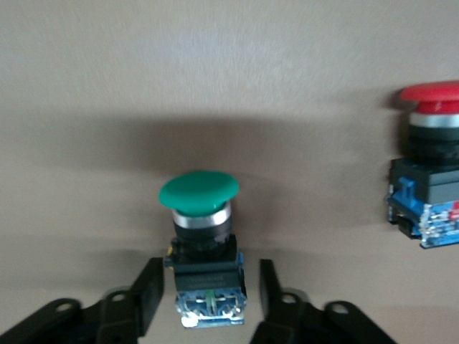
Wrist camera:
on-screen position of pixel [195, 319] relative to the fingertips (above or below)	Below.
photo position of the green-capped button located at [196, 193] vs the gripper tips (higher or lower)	Higher.
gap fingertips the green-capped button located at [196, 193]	6.0 cm.
